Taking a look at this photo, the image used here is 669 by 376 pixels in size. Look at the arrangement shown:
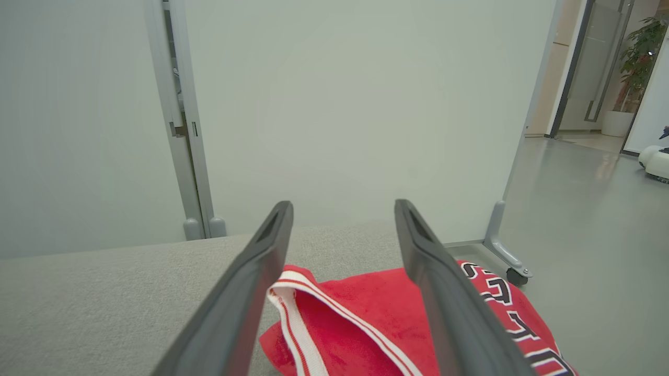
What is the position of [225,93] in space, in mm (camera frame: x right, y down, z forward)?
(-264, -227, 620)

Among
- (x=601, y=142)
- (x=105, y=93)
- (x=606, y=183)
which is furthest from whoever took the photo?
(x=601, y=142)

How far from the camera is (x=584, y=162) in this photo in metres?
2.36

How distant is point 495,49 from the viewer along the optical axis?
72.8 cm

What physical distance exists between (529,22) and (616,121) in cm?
453.6

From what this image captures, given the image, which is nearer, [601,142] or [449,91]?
[449,91]

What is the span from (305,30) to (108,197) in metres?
0.65

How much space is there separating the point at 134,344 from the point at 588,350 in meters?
0.98

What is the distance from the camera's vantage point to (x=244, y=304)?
6.6 centimetres

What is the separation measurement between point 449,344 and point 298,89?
671mm

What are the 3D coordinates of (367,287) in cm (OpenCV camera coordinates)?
(2.8, 8.4, 21.6)

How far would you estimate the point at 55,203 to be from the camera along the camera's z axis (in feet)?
2.00

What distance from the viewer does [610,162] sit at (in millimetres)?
2359

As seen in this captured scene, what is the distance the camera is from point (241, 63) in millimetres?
604

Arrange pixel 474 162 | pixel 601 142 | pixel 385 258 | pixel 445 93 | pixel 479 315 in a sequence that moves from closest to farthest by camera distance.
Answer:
pixel 479 315 < pixel 385 258 < pixel 445 93 < pixel 474 162 < pixel 601 142

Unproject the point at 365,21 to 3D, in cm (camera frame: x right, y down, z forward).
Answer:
(7.7, -41.1, 63.0)

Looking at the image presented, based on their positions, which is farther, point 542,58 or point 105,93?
point 542,58

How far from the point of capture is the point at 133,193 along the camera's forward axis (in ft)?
2.13

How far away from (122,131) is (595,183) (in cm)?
271.6

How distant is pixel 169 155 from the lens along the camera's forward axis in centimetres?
64.1

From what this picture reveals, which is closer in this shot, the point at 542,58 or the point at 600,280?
the point at 542,58

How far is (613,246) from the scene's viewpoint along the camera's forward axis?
1087 millimetres

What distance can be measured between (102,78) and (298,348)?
2.323 ft
